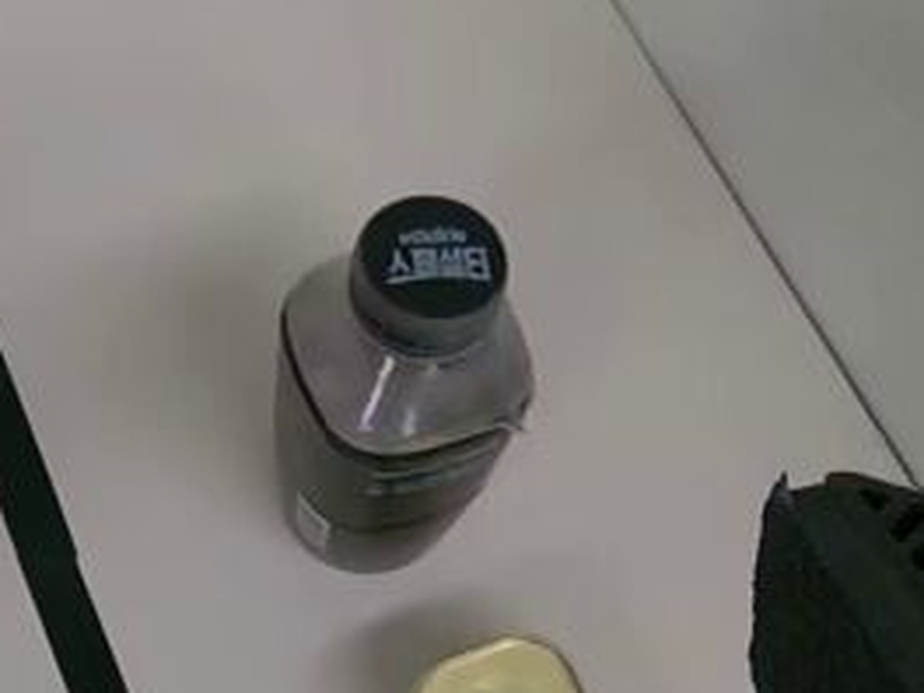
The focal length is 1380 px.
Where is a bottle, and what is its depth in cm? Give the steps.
Position in the image: (400, 379)
Opposite edges: (278, 383), (530, 383)
Apparent size = 530 - 278 = 252 px
True size ≈ 7.2 cm
Distance from the camera = focal length · true size / apparent size = 1380 · 7.2 / 252 = 39.4 cm
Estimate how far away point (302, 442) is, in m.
0.416
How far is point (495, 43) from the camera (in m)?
0.596
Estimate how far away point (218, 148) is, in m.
0.556
